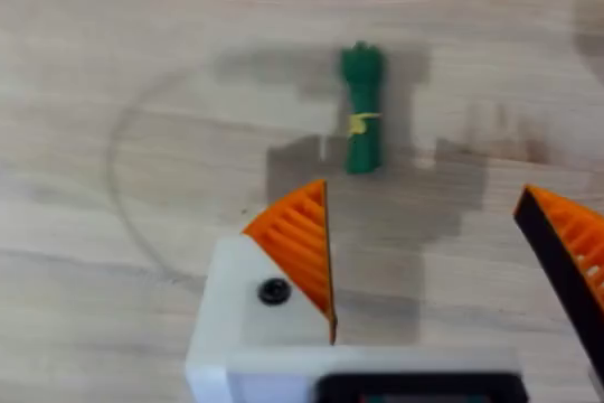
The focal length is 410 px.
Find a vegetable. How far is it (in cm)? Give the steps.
Pixel: (361, 108)
Opposite edges: (362, 41), (362, 172)
Span in the image = 172 - 41 = 131 px
Real span: about 10.5 cm
Depth = focal length * real span / span in the image = 410 * 10.5 / 131 = 32.9 cm
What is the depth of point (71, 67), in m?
0.331
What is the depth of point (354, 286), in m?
0.357
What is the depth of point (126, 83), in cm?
33.4
